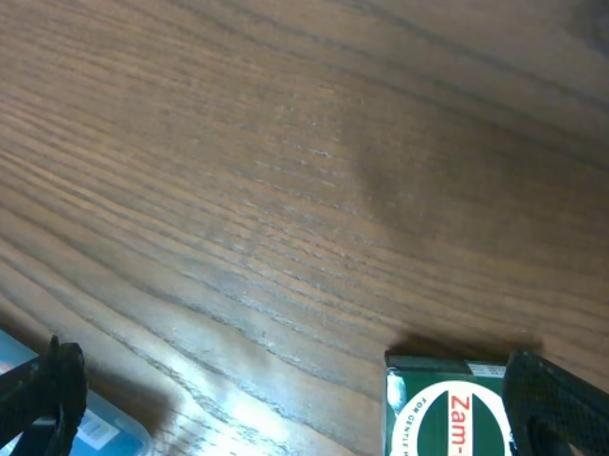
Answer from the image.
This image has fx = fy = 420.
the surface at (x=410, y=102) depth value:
21.6 cm.
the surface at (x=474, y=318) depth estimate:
20.8 cm.
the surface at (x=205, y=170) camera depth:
22.9 cm.
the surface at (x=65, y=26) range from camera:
24.5 cm.
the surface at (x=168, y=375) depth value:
22.7 cm.
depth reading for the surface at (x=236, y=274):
22.4 cm.
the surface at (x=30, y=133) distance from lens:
24.5 cm.
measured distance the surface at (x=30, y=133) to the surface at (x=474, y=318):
26.7 cm.
